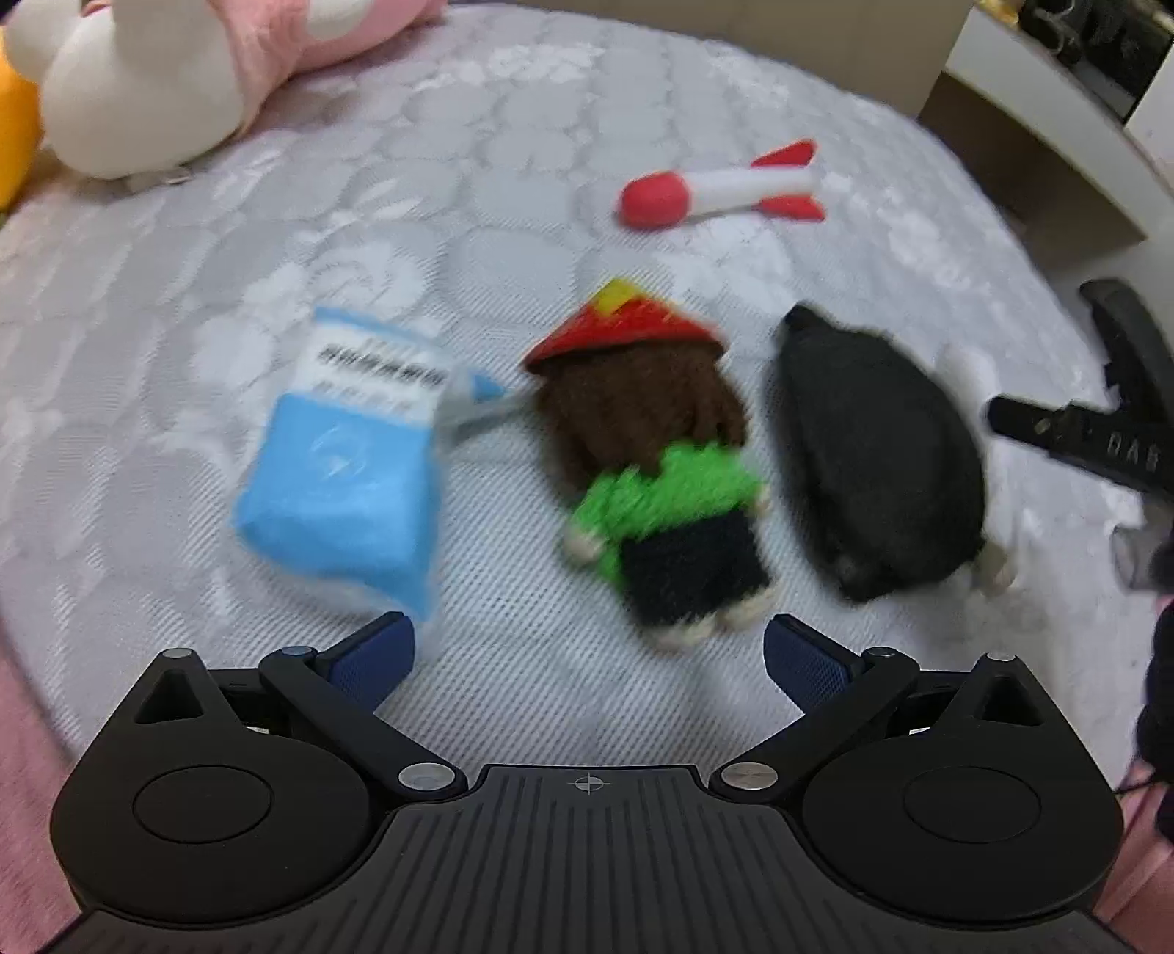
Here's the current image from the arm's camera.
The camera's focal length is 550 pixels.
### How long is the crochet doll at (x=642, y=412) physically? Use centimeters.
roughly 13.1 cm

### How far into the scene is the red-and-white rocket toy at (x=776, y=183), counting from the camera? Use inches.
roughly 12.6 in

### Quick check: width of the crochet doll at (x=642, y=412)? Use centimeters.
roughly 6.4 cm

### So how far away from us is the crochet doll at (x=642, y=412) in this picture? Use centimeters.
roughly 18.2 cm

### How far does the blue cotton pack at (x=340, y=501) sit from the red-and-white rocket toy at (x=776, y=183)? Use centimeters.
roughly 33.7 cm

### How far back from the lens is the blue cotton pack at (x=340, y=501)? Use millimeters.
roughly 155 mm

